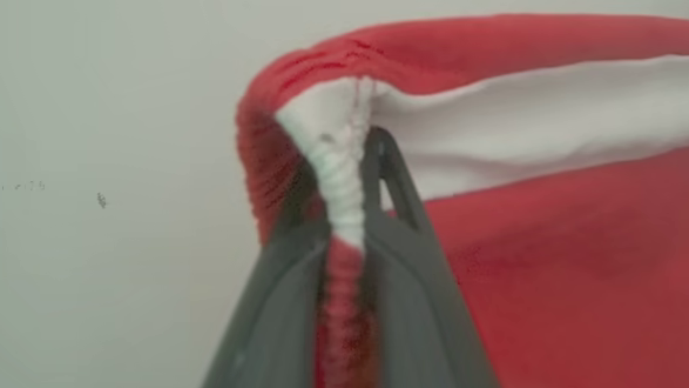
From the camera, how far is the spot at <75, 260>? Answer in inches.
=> About 14 in.
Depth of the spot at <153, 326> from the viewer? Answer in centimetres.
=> About 39 cm.
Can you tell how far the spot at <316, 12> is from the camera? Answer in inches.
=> About 14 in.
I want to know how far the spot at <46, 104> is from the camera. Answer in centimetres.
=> About 31 cm.
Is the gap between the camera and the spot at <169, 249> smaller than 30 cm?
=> No.
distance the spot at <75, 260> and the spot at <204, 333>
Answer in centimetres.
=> About 11 cm.
